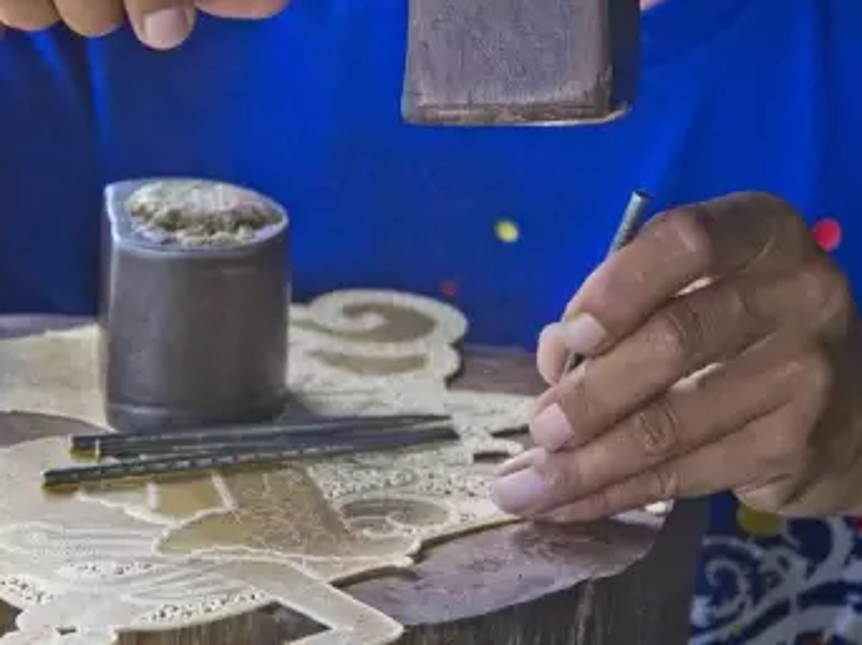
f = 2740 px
From the lens, the metal rod at (x=230, y=459) is about 973 millimetres away.
Comparing how far point (x=328, y=13) and the metal cylindrical container at (x=192, y=303) are from the camera, the farther is point (x=328, y=13).
From the lens, point (x=636, y=250) is about 928 millimetres away.
The z-distance from the camera to point (x=669, y=507) is 963 millimetres.
Looking through the camera, point (x=240, y=170) is about 1211 millimetres away.
The distance from the metal rod at (x=230, y=459) to the metal cylindrical container at (x=192, y=303) is 59 millimetres.
The distance from point (x=636, y=250) to point (x=669, y=507) is 98 millimetres.
